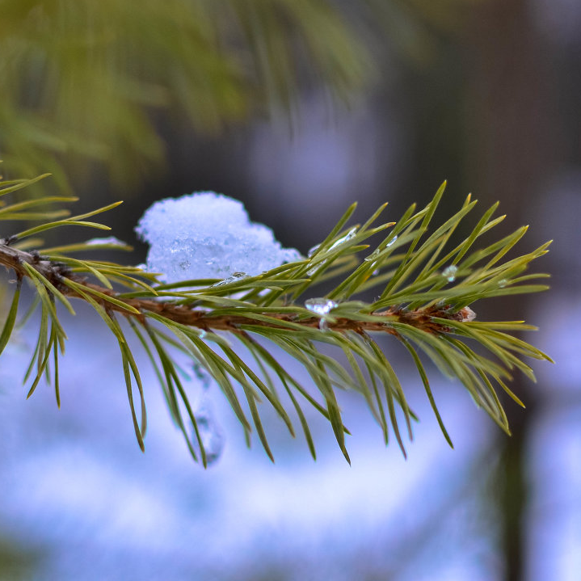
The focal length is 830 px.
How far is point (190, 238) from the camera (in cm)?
24.6
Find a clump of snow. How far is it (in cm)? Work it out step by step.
Pixel: (208, 240)
Endpoints: (136, 230), (299, 254)
Apparent size = √((299 − 136)² + (254 − 230)²) = 165 px
Actual size ≈ 5.0 cm
Distance = focal length × actual size / apparent size = 830 × 5.0 / 165 = 25.2 cm
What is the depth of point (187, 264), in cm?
24.8
